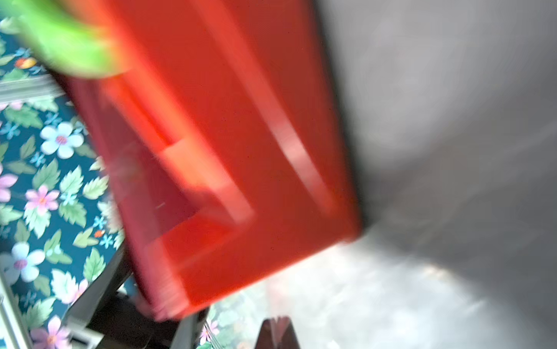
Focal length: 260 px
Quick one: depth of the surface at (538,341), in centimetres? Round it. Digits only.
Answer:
6
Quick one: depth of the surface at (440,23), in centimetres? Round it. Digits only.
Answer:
6
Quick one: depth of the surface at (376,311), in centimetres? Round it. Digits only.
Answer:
10
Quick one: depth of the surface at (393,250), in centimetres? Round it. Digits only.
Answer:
9
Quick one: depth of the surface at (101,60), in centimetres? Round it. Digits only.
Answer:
7
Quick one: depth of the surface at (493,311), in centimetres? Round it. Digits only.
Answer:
7
